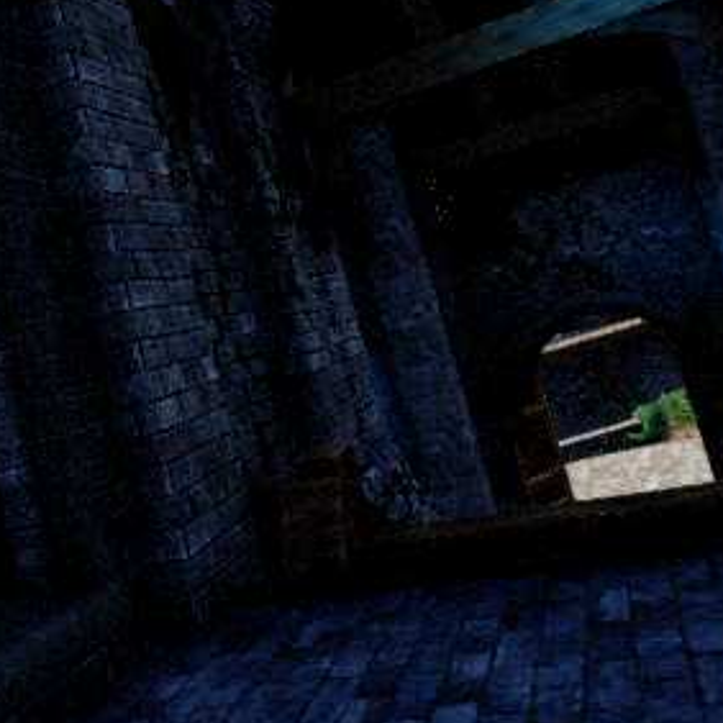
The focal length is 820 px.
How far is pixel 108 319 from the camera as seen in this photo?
4802 millimetres

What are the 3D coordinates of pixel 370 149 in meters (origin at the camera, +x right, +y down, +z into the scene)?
(0.09, -3.60, 13.61)

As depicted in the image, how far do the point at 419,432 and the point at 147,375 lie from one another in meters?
9.46

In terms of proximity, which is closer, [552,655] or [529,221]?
[552,655]

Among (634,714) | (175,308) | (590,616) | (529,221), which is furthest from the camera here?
(529,221)

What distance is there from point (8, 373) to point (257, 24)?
16.9 ft

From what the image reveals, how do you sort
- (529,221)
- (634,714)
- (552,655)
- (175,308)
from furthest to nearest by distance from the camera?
(529,221) → (175,308) → (552,655) → (634,714)

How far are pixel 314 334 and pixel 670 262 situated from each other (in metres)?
10.1

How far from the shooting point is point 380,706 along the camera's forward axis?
3598mm

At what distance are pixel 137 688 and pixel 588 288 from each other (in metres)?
13.5

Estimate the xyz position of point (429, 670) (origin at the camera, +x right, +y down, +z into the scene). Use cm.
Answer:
(25, 129, 384)

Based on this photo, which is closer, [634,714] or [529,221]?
[634,714]

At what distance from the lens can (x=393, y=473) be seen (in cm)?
865

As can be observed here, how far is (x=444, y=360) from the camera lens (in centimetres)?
1376

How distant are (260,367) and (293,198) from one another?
201 centimetres

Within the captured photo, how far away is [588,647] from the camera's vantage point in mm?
3770

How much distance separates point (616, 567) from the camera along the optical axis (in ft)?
15.1

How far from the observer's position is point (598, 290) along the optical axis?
52.9 ft

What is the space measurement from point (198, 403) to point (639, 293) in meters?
12.3

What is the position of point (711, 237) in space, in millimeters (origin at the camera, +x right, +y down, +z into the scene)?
(5913, -2290, 15233)

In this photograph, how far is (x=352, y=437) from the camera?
828 cm

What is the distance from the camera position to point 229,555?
17.6 ft
